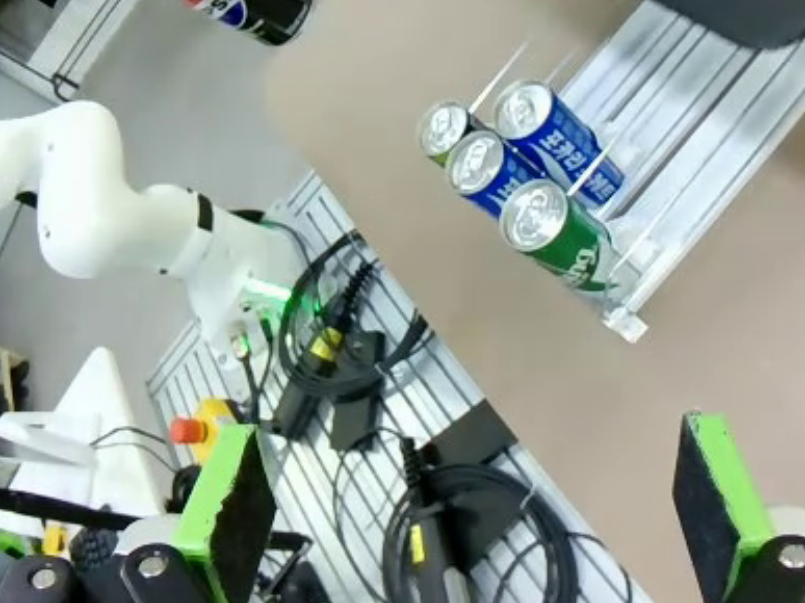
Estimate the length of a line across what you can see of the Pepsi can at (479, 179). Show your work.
Actual size ≈ 5.0 cm
Edge pixels: (463, 197), (511, 148)
Apparent size = √((511 − 463)² + (197 − 148)²) = 69 px
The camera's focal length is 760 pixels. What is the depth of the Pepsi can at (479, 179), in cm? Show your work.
Depth = focal length × actual size / apparent size = 760 × 5.0 / 69 = 55.1 cm
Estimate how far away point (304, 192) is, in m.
1.14
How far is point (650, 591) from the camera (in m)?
0.49
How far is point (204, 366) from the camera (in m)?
1.11
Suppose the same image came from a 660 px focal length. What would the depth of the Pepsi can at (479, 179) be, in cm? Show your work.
Depth = focal length × actual size / apparent size = 660 × 5.0 / 69 = 47.8 cm
